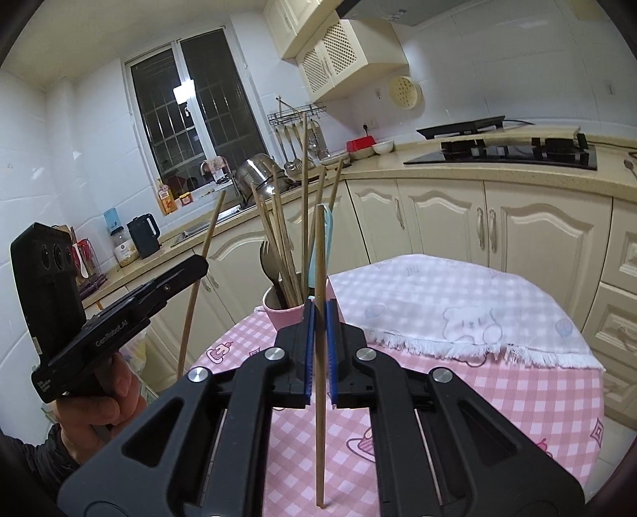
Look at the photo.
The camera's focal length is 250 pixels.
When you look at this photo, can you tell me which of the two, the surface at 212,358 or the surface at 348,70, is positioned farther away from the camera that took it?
The surface at 348,70.
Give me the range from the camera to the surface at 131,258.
124.9 centimeters.
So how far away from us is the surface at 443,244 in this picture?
85.6 centimeters.
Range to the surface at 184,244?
103.4 centimeters.
